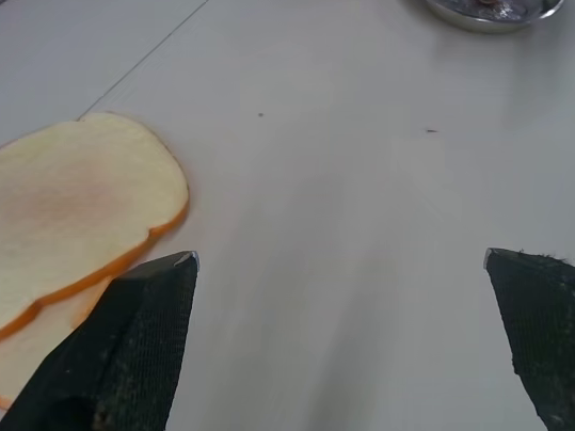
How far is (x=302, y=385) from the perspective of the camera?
7.89 inches

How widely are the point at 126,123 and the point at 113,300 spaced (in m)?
0.24

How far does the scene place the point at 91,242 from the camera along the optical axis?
0.23 m

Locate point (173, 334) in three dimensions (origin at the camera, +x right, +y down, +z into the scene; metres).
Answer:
(-0.022, 0.023, 0.082)

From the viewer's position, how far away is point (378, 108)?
30.4 cm

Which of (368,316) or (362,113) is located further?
(362,113)

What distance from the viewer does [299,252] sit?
24.0cm

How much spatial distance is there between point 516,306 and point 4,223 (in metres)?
0.26

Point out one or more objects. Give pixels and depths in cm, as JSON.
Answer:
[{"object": "bread slice", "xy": [69, 196], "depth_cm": 25.0}]

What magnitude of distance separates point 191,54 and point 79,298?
21.1 cm

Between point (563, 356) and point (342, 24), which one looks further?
point (342, 24)

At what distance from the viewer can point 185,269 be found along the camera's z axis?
9.2 centimetres

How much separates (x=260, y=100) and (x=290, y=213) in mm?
101

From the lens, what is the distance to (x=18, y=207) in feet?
0.81

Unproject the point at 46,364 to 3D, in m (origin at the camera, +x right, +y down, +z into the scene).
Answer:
(-0.035, 0.022, 0.062)

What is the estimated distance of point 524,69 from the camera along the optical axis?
0.34 metres

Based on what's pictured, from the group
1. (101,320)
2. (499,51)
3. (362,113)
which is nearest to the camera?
(101,320)

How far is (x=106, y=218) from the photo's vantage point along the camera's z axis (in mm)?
242
